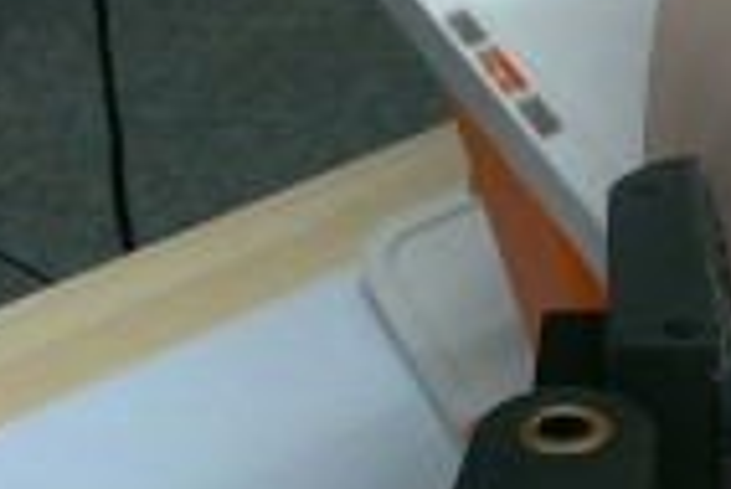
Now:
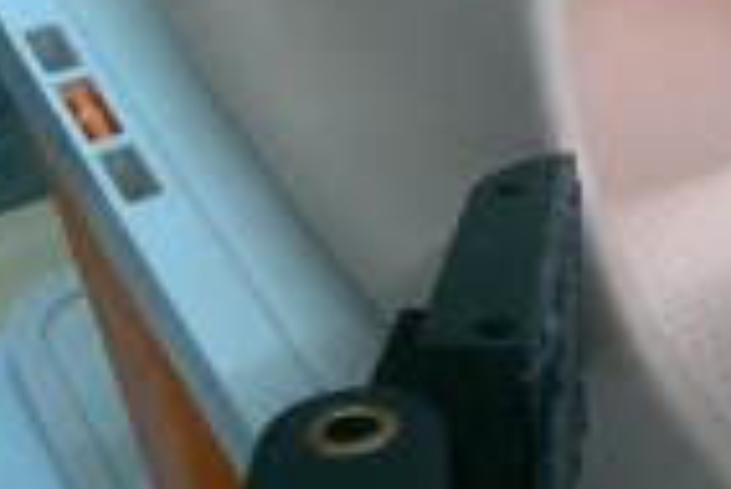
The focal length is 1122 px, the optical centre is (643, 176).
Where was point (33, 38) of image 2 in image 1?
[452, 19]
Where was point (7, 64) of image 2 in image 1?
[427, 36]
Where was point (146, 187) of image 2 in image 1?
[551, 127]
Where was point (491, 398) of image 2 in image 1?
on the gripper
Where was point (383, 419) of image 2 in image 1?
on the gripper
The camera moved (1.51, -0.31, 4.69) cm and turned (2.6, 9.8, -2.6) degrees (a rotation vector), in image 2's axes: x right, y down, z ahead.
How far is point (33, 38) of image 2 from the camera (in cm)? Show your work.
Match in image 1: (452, 19)
Lens distortion: small
Without the rotation = (452, 19) rotated by (-2.6, -9.8, 2.6) degrees = (255, 52)
Disparity in x = 255 − 33 = 222 px
Pixels from centre = 255 − 643 = -388 px
Depth = (focal length × move right − pixels from centre × move ahead) / disparity = (1122 × 1.51 − (-388) × 4.69) / 222 = (1694.22 − (-1819.72)) / 222 = 3513.94 / 222 = 15.8 cm
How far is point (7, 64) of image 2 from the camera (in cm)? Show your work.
Match in image 1: (427, 36)
Lens distortion: small
Without the rotation = (427, 36) rotated by (-2.6, -9.8, 2.6) degrees = (227, 67)
Disparity in x = 227 − 7 = 220 px
Pixels from centre = 227 − 643 = -416 px
Depth = (focal length × move right − pixels from centre × move ahead) / disparity = (1122 × 1.51 − (-416) × 4.69) / 220 = (1694.22 − (-1951.04)) / 220 = 3645.26 / 220 = 16.6 cm
